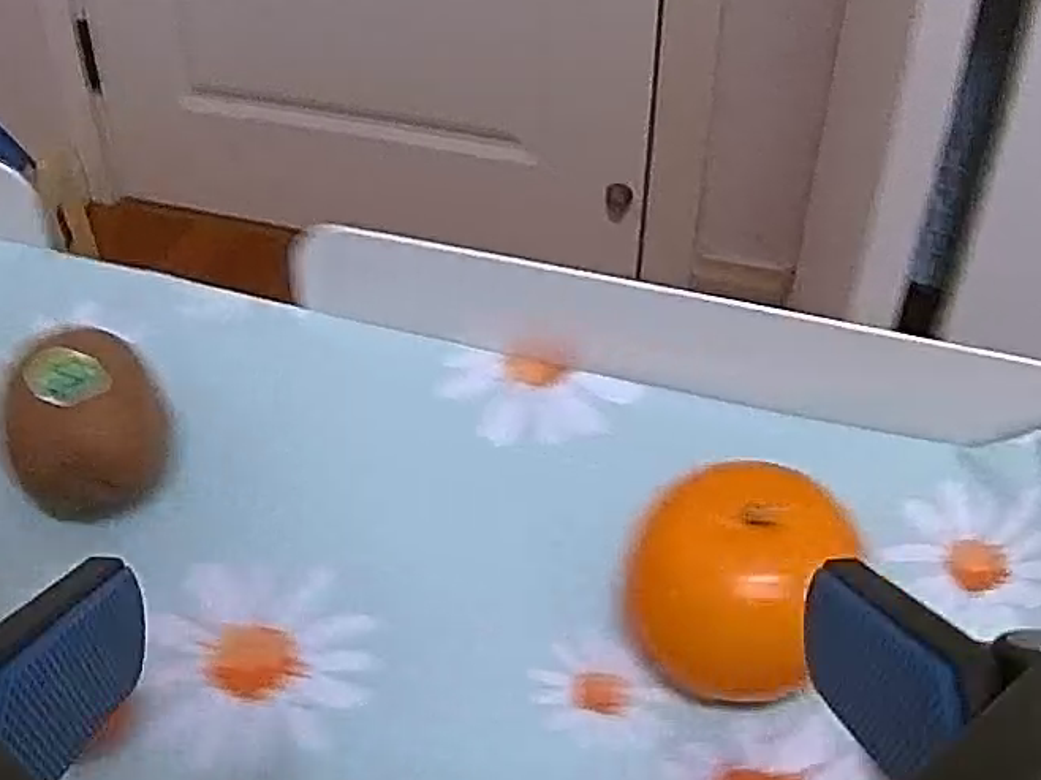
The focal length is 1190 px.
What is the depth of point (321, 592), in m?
0.311
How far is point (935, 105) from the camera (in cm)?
35.3
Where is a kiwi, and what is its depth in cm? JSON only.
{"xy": [84, 412], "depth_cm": 31.6}
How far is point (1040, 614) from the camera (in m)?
0.287
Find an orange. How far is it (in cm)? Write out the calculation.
Position in the image: (726, 554)
Opposite edges: (682, 688), (786, 466)
Apparent span = sqrt((786 - 682)^2 + (688 - 466)^2) = 245 px
True span ≈ 5.9 cm
Distance = focal length * true span / apparent span = 1190 * 5.9 / 245 = 28.7 cm
